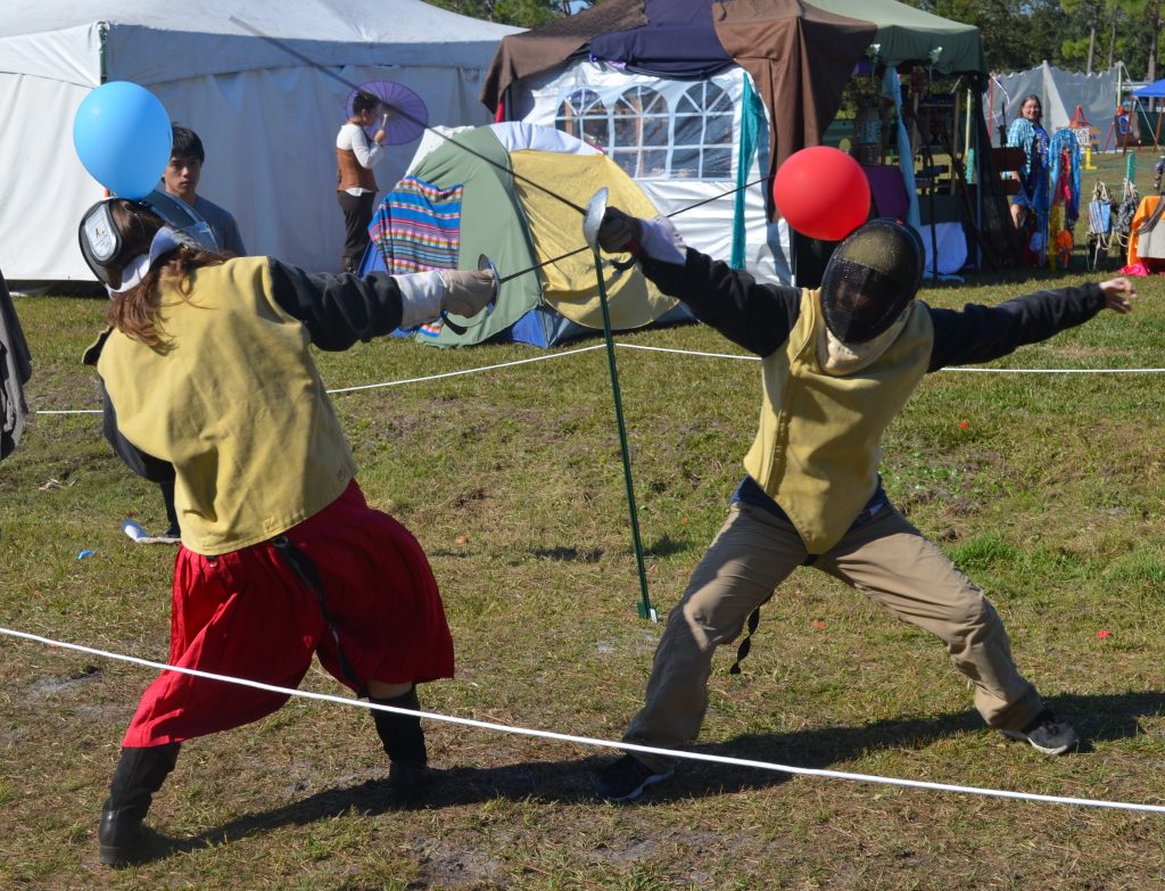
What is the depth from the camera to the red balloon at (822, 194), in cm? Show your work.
Opposite edges: (772, 193), (871, 194)
True size across the view: about 28.5 cm
Size in the image = sqrt((871 - 772)^2 + (194 - 193)^2) = 99 px
Focal length: about 1350 px
Depth = focal length * true size / size in the image = 1350 * 28.5 / 99 = 388.6 cm
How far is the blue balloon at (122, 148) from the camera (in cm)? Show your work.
Opposite edges: (122, 81), (122, 198)
True size across the view: about 30.9 cm
Size in the image = 198 - 81 = 117 px
Depth = focal length * true size / size in the image = 1350 * 30.9 / 117 = 356.5 cm
